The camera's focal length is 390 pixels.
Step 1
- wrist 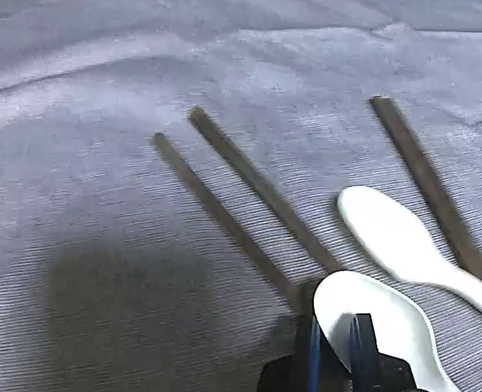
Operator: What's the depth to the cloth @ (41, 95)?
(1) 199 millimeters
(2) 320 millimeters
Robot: 1
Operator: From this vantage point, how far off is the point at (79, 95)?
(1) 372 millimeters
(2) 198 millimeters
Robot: 2
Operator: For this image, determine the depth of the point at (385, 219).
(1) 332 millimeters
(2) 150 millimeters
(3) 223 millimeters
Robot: 2
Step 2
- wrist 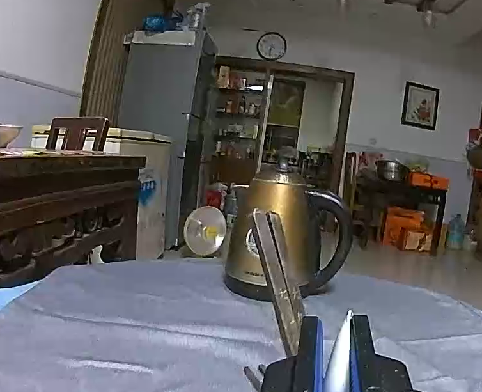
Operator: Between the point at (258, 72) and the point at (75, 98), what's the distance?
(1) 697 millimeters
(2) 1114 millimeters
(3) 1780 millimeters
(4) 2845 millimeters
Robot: 4
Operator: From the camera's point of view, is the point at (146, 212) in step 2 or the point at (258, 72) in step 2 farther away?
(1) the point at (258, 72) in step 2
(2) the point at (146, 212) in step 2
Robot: 1
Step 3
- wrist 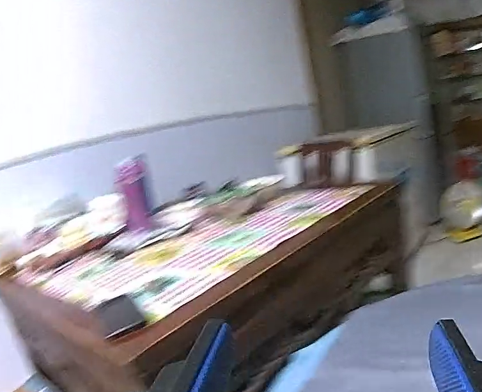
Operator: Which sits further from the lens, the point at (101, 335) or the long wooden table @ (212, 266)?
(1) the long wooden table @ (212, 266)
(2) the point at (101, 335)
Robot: 1
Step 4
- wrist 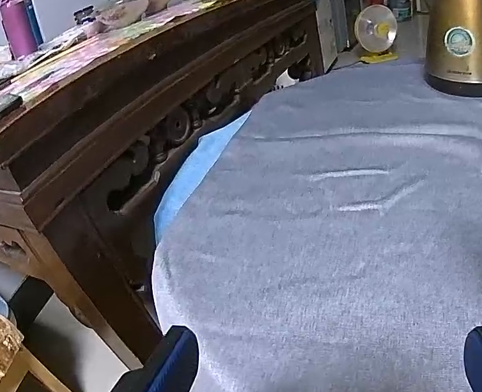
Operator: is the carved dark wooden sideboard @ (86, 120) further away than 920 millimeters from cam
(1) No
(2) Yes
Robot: 1
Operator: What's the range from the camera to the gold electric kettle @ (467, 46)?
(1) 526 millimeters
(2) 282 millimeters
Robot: 1
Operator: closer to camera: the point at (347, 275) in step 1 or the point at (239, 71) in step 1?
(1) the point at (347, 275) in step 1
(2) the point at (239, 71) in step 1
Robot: 1
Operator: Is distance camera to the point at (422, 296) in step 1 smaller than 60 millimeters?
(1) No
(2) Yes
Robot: 1
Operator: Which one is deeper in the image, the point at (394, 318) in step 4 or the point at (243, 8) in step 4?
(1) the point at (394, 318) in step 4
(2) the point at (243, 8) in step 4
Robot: 2
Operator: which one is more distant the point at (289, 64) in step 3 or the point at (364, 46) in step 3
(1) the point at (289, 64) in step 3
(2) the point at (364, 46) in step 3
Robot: 2
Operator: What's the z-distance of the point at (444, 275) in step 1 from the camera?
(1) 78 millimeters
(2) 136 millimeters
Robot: 2
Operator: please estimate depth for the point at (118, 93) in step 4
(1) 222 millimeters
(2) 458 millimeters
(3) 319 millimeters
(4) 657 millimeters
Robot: 2
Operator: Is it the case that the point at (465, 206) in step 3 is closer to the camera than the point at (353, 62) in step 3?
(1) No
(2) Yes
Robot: 2
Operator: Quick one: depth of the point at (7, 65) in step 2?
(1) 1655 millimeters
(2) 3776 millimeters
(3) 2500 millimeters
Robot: 1
